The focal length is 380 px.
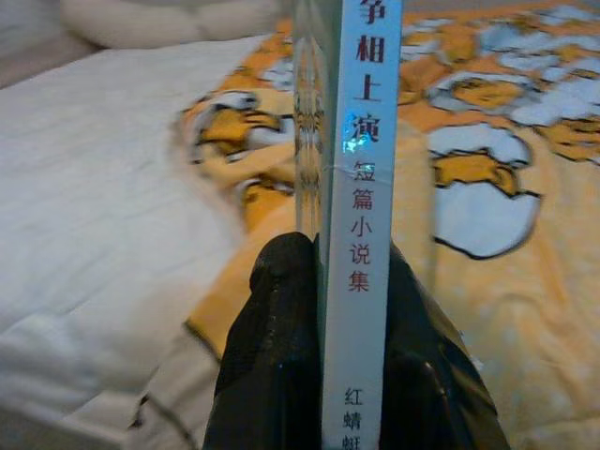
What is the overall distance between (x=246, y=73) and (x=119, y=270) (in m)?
0.593

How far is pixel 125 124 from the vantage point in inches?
28.61

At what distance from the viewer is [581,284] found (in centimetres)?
29.5

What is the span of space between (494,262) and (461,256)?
0.026m

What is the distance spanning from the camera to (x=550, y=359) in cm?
26.3

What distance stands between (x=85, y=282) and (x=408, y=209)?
1.093 ft

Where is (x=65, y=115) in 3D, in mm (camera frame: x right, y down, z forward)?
(-512, -236, 818)

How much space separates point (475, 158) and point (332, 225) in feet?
1.429

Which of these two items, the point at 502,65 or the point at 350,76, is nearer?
the point at 350,76

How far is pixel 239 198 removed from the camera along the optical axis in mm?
406

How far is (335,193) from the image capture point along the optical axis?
0.060 m

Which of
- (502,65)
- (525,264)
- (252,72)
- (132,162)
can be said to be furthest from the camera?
(252,72)

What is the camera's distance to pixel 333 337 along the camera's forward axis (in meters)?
0.059

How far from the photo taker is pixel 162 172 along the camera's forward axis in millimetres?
541

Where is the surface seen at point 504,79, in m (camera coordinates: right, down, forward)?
(0.340, -0.247, 0.643)

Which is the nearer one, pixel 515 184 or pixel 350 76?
pixel 350 76

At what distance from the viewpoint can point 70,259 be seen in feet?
1.390

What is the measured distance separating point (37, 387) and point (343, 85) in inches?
18.29

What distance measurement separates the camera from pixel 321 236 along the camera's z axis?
6.8cm

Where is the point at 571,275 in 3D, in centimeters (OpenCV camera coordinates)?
(21.3, 4.0, 30.3)

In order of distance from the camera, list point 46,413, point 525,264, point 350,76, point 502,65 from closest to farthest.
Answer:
point 350,76
point 525,264
point 46,413
point 502,65

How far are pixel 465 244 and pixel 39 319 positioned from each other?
16.66 inches
